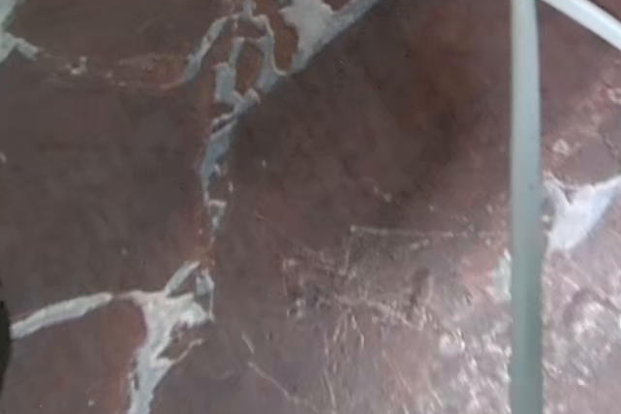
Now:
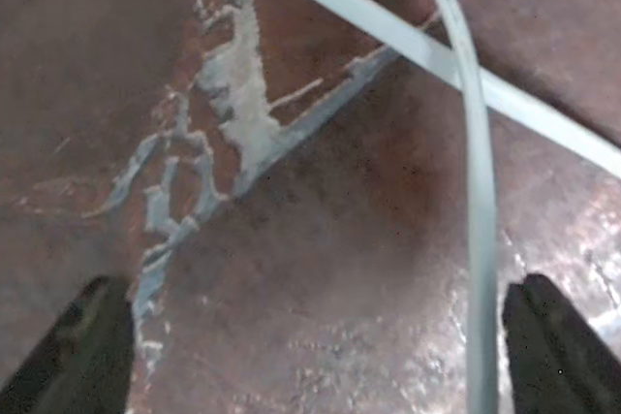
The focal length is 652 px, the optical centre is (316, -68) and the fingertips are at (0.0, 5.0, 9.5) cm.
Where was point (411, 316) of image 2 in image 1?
[445, 177]
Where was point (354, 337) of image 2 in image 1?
[394, 197]
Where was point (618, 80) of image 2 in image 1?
out of view
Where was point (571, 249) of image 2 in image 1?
[583, 120]
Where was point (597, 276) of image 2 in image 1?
[607, 144]
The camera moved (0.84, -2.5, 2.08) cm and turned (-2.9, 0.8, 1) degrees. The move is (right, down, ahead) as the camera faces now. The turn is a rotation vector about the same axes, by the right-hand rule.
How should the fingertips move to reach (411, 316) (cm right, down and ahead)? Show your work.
Same point in image 1: (445, 177)
Lens distortion: small
Without the rotation = (445, 177) rotated by (2.9, -0.8, -1) degrees = (437, 137)
Disparity in y = 137 − 316 = -179 px
Pixels from centre = 137 − (-68) = 205 px
Depth = (focal length × move down − pixels from centre × move ahead) ÷ disparity = (652 × (-2.5) − 205 × 2.08) ÷ (-179) = (-1630 − 426.4) ÷ (-179) = -2056.4 ÷ (-179) = 11.5 cm
Right of the camera ≈ 1.7 cm
Down from the camera ≈ 6.3 cm
Offset = (right, down, depth) − fingertips = (1.7, 6.3, 11.5) − (0.0, 5.0, 9.5) = (1.7, 1.3, 2.0) cm
Would closing now pinch that exact spot? no
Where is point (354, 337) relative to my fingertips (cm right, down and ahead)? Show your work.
Same point in image 1: (394, 197)
Lens distortion: small
Without the rotation = (394, 197) rotated by (2.9, -0.8, -1) degrees = (388, 158)
Disparity in y = 158 − 337 = -179 px
Pixels from centre = 158 − (-68) = 226 px
Depth = (focal length × move down − pixels from centre × move ahead) ÷ disparity = (652 × (-2.5) − 226 × 2.08) ÷ (-179) = (-1630 − 470.08) ÷ (-179) = -2100.08 ÷ (-179) = 11.7 cm
Right of the camera ≈ 0.7 cm
Down from the camera ≈ 6.8 cm
Offset = (right, down, depth) − fingertips = (0.7, 6.8, 11.7) − (0.0, 5.0, 9.5) = (0.7, 1.8, 2.2) cm
Would closing now pinch that exact spot? no
